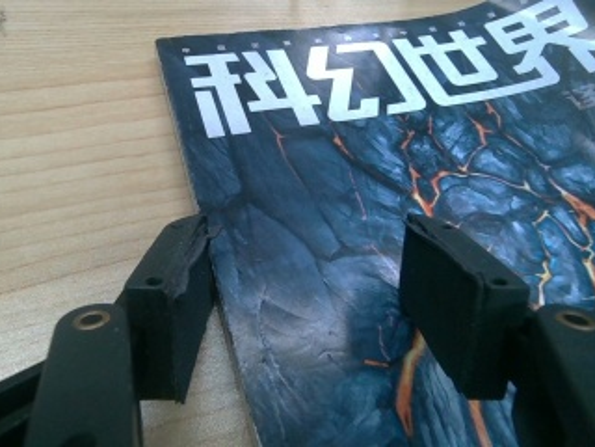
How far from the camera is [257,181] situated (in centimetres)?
12.3

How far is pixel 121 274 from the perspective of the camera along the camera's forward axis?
10.9cm

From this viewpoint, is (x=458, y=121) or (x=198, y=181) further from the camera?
(x=458, y=121)

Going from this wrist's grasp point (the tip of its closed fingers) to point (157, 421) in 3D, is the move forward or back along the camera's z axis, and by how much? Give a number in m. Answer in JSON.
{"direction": "back", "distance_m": 0.021}

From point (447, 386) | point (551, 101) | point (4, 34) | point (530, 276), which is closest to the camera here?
point (447, 386)

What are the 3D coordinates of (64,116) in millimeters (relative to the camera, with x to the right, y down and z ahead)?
(-80, -37, 132)

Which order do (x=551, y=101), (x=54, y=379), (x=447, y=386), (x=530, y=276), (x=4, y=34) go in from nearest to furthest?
1. (x=54, y=379)
2. (x=447, y=386)
3. (x=530, y=276)
4. (x=4, y=34)
5. (x=551, y=101)

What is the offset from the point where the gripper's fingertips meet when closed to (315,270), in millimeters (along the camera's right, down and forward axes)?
(4, 6, -2)

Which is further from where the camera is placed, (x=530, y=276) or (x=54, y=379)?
(x=530, y=276)

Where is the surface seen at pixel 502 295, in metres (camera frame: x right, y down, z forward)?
(0.034, 0.012, 0.069)

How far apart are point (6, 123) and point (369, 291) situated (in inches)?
5.00

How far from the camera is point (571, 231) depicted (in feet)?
0.443

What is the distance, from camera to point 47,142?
0.410 ft

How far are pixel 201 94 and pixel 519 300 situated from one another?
4.45 inches

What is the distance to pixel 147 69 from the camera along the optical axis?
0.150 m

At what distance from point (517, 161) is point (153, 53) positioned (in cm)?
14.2

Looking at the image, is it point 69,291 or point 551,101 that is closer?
point 69,291

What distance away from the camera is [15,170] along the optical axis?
0.386 feet

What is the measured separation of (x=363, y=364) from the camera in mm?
101

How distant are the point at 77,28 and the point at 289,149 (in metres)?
0.103

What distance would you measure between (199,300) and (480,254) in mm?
56

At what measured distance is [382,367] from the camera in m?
0.102

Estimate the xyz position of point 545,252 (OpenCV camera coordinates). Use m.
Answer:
(0.075, 0.009, 0.129)

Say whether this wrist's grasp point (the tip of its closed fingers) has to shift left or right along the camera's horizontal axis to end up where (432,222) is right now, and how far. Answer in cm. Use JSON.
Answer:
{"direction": "right", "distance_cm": 2.8}

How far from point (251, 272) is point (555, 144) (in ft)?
0.406

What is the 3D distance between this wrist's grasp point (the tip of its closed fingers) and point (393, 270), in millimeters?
26

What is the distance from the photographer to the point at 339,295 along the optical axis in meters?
0.110
